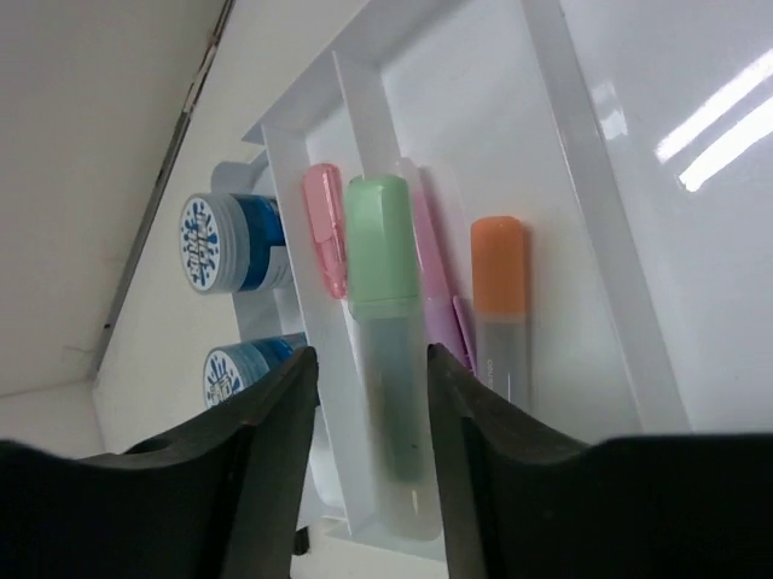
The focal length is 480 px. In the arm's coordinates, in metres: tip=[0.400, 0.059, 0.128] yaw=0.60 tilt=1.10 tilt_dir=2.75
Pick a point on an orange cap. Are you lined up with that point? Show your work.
Orange cap: at (498, 235)
Going straight down, the gripper lands at: (521, 331)
Error right in the image ≈ -0.006 m
Error up in the image ≈ 0.041 m
Image right, in the arm's axes = (cos(yaw), sin(yaw)) = (cos(0.60), sin(0.60)) = (0.825, 0.565)
Image up, in the arm's axes = (-sin(yaw), cos(yaw)) = (-0.565, 0.825)
Move = error right · image right + error up · image up = -0.006 · (0.825, 0.565) + 0.041 · (-0.565, 0.825) = (-0.028, 0.030) m
New position = tip + move = (0.400, 0.059) + (-0.028, 0.030) = (0.372, 0.089) m
Length of the move = √((-0.028)² + 0.030²) = 0.041 m
Lined up (within 0.02 m)? 0.041 ≥ 0.02, so no
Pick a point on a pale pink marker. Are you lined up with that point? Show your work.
Pale pink marker: at (441, 322)
Going straight down, the gripper lands at: (521, 331)
Error right in the image ≈ -0.039 m
Error up in the image ≈ 0.001 m
Image right, in the arm's axes = (cos(yaw), sin(yaw)) = (cos(0.60), sin(0.60)) = (0.825, 0.565)
Image up, in the arm's axes = (-sin(yaw), cos(yaw)) = (-0.565, 0.825)
Move = error right · image right + error up · image up = -0.039 · (0.825, 0.565) + 0.001 · (-0.565, 0.825) = (-0.033, -0.021) m
New position = tip + move = (0.400, 0.059) + (-0.033, -0.021) = (0.367, 0.038) m
Length of the move = √((-0.033)² + (-0.021)²) = 0.039 m
Lined up (within 0.02 m)? 0.039 ≥ 0.02, so no
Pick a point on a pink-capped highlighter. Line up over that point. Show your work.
Pink-capped highlighter: at (323, 189)
Going straight down, the gripper lands at: (521, 331)
Error right in the image ≈ -0.133 m
Error up in the image ≈ 0.078 m
Image right, in the arm's axes = (cos(yaw), sin(yaw)) = (cos(0.60), sin(0.60)) = (0.825, 0.565)
Image up, in the arm's axes = (-sin(yaw), cos(yaw)) = (-0.565, 0.825)
Move = error right · image right + error up · image up = -0.133 · (0.825, 0.565) + 0.078 · (-0.565, 0.825) = (-0.154, -0.011) m
New position = tip + move = (0.400, 0.059) + (-0.154, -0.011) = (0.246, 0.048) m
Length of the move = √((-0.154)² + (-0.011)²) = 0.154 m
Lined up to begin with (within 0.02 m)? 0.154 ≥ 0.02, so no
